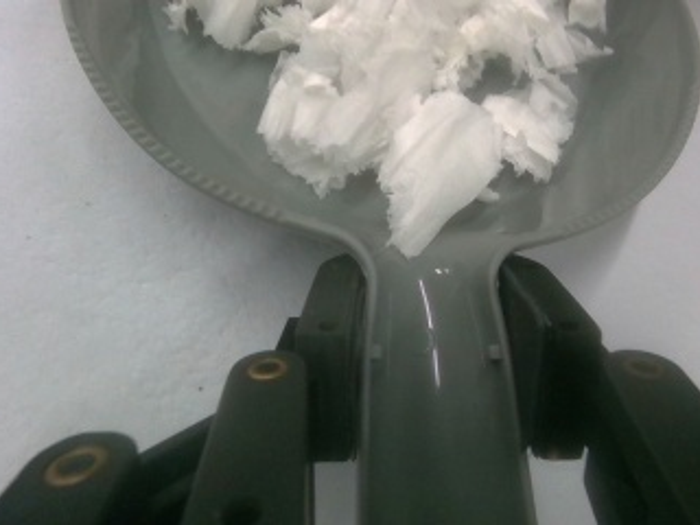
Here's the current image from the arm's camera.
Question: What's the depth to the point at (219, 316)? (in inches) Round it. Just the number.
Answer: 5

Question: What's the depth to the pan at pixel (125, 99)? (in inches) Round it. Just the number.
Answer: 4

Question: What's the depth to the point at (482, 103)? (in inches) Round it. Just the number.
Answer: 5

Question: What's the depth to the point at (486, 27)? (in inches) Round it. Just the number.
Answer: 5

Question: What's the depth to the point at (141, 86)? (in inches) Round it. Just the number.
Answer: 4

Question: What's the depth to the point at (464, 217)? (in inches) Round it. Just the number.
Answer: 4

